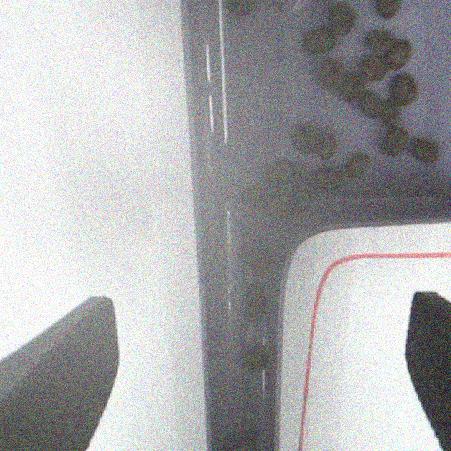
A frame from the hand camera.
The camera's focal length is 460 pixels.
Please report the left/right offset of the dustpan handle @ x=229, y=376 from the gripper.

12 mm to the left.

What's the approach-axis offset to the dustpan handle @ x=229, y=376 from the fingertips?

51 mm.

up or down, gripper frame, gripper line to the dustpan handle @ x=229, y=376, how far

60 mm down.

